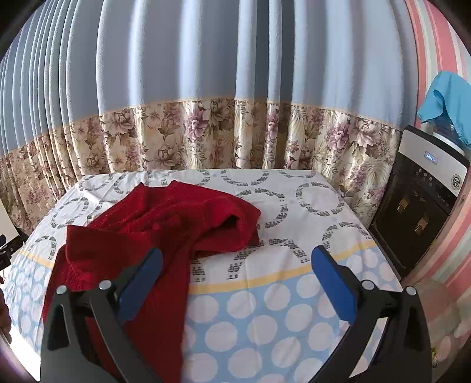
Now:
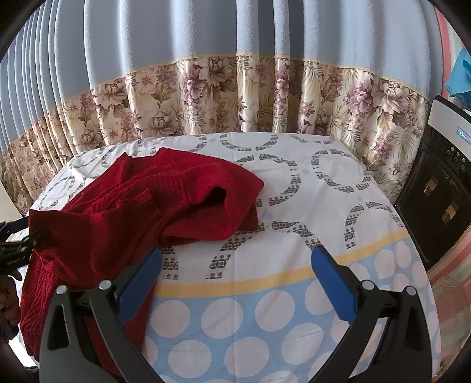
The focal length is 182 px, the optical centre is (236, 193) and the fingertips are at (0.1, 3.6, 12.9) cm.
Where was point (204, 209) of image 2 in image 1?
[221, 230]
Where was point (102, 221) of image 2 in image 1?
[145, 239]
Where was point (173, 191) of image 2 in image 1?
[196, 218]
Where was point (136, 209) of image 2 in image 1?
[169, 230]
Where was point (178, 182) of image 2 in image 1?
[199, 211]
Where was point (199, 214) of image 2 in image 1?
[218, 234]
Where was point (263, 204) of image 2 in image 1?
[261, 227]
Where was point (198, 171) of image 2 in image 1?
[212, 202]
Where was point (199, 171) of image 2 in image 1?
[213, 202]
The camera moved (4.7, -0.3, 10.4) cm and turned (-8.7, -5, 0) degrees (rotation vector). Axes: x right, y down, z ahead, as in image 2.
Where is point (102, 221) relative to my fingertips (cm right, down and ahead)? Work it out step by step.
Match in image 1: (145, 239)
Lens distortion: too large to triangulate
Estimated depth ≈ 18.6 cm
Right of the camera ≈ -17.3 cm
Down from the camera ≈ 3.6 cm
Offset = (right, down, depth) − fingertips = (-17.3, 3.6, 18.6) − (0.1, 3.6, 12.9) = (-17.4, 0.0, 5.7) cm
Between the fingers? no
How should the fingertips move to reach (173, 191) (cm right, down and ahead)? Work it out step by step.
Match in image 1: (196, 218)
Lens distortion: small
Without the rotation = (196, 218) rotated by (8.7, 5, 0) degrees = (213, 190)
Parallax in x = 213 − 173 = 40 px
Pixels from centre = 213 − 236 = -23 px
Depth = (focal length × move right − pixels from centre × move ahead) ÷ parallax = (182 × 4.7 − (-23) × 10.4) ÷ 40 = (855.4 − (-239.2)) ÷ 40 = 1094.6 ÷ 40 = 27.4 cm
Right of the camera ≈ -9.9 cm
Down from the camera ≈ -0.3 cm
Offset = (right, down, depth) − fingertips = (-9.9, -0.3, 27.4) − (0.1, 3.6, 12.9) = (-10.0, -3.9, 14.5) cm
Between the fingers? no
